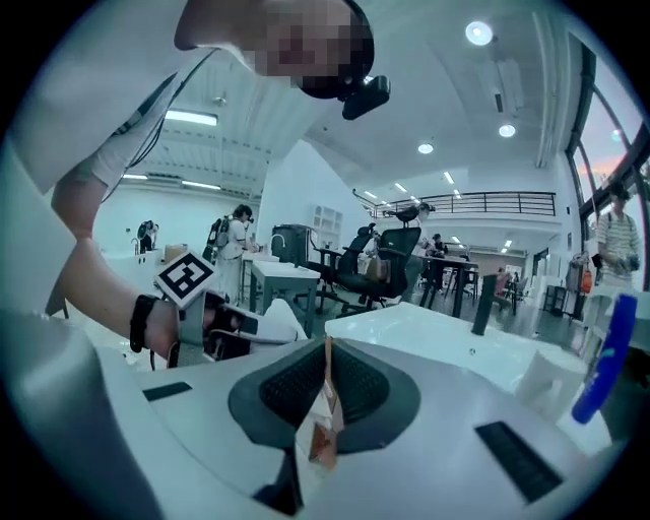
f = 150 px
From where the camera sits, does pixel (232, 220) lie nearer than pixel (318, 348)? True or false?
false
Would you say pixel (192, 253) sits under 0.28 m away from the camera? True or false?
true
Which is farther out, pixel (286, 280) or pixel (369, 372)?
pixel (286, 280)
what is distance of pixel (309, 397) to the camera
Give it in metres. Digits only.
0.078
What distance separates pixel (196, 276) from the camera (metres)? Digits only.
0.161
